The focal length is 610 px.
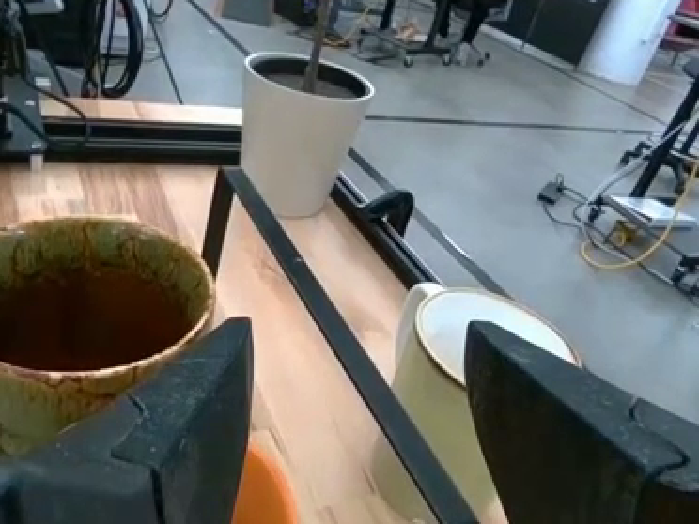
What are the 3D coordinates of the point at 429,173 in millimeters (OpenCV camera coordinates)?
(417, -470, 3247)

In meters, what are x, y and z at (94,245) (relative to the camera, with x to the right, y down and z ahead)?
(-0.117, -0.008, 0.271)

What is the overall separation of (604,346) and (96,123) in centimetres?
207.3

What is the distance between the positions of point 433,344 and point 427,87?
457.0cm

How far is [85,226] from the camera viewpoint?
0.267 m

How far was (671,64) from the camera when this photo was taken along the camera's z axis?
636.4 cm

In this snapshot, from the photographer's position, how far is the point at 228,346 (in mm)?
92

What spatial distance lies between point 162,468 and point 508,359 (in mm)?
50

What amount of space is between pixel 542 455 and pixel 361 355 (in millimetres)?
129

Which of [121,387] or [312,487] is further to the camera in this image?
[312,487]

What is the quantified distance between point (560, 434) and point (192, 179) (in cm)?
63.0

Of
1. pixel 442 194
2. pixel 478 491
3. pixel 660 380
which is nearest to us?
pixel 478 491

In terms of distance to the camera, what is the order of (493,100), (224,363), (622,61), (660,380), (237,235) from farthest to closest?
(622,61) → (493,100) → (660,380) → (237,235) → (224,363)

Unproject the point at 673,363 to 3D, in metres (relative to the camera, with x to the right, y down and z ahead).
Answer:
(1.183, 0.370, 2.322)

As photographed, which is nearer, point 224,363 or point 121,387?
point 224,363

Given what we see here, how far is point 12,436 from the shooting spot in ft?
0.662

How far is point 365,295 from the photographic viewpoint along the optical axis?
1.857ft

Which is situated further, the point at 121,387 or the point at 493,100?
the point at 493,100

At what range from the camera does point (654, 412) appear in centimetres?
7.3

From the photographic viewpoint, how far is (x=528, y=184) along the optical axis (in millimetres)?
3439

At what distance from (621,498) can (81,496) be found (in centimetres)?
5.1

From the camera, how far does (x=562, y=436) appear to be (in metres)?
0.074

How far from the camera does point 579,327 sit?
2356 millimetres
